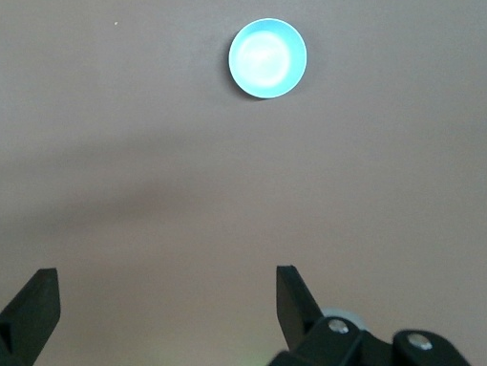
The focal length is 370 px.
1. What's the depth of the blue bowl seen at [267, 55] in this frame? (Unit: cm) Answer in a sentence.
I'd estimate 59.7 centimeters.
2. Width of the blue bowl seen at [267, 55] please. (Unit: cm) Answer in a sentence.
I'd put it at 11.9 centimeters.
